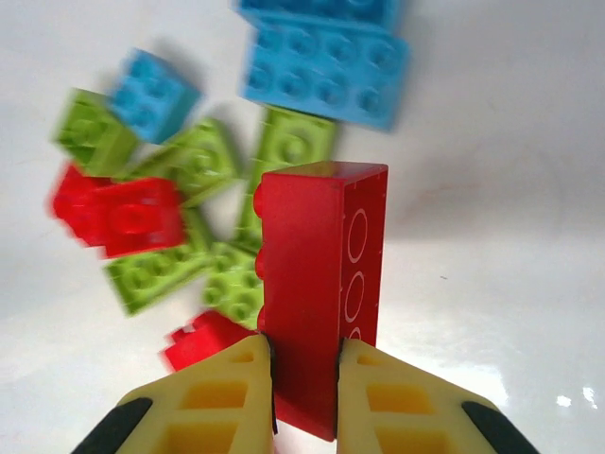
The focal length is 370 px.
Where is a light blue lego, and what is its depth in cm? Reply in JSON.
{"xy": [152, 99], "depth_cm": 17.1}
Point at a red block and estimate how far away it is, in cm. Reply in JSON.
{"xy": [211, 333], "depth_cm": 16.2}
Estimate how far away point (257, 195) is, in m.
0.086
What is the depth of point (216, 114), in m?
0.182
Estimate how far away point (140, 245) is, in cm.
16.6
